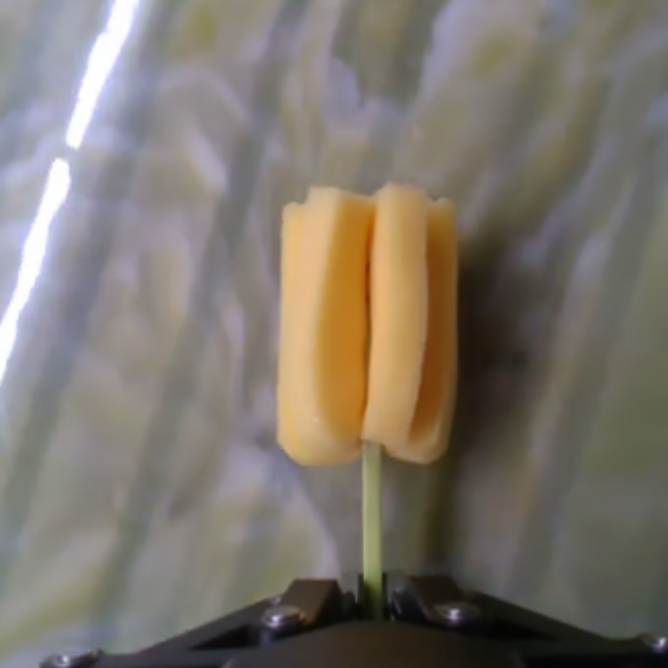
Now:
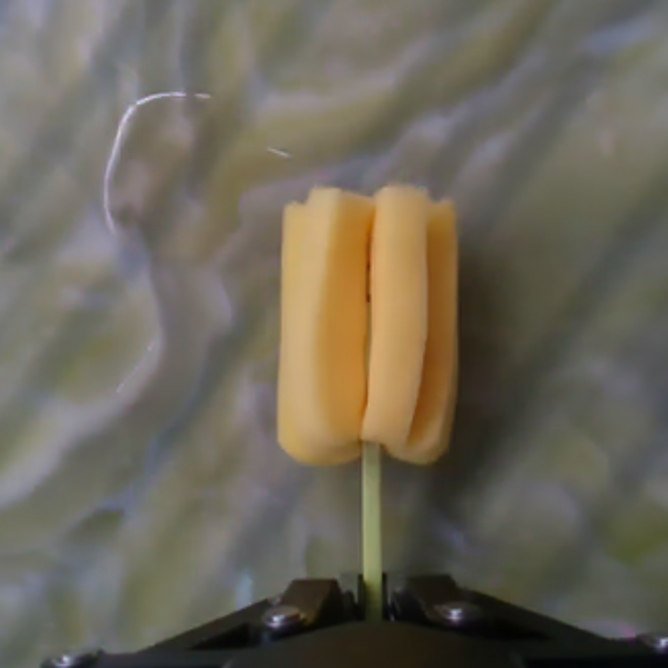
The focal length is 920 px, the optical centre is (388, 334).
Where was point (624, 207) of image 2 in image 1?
out of view
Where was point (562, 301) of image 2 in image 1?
out of view
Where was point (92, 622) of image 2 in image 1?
out of view
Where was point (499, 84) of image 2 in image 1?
[576, 177]
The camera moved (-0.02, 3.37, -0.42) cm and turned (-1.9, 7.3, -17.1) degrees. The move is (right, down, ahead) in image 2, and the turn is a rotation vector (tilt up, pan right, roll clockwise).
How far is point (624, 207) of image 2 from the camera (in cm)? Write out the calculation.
In image 1: out of view, so can't triangulate
Depth ~ 27.8 cm
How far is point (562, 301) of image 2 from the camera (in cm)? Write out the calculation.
In image 1: out of view, so can't triangulate
Depth ~ 27.7 cm
